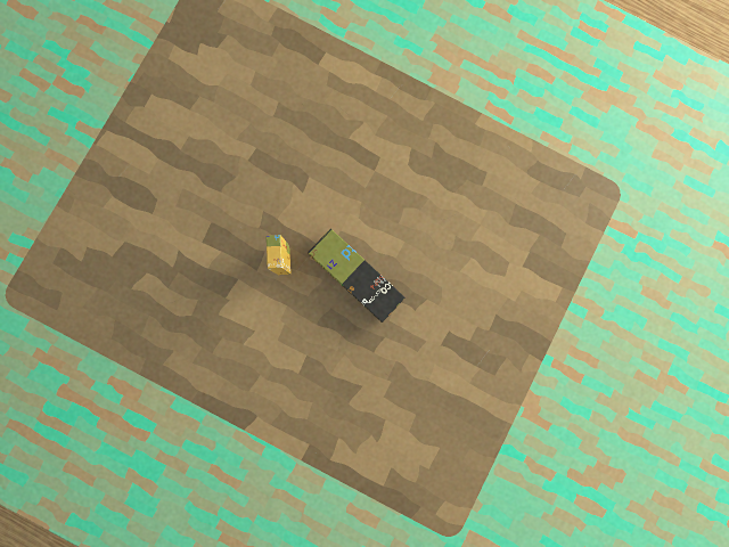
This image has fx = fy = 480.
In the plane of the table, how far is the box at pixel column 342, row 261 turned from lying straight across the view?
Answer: 43°
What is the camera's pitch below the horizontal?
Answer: 85°
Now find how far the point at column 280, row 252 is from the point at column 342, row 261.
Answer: 7.1cm
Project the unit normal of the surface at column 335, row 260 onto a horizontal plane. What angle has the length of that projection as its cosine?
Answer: 90°
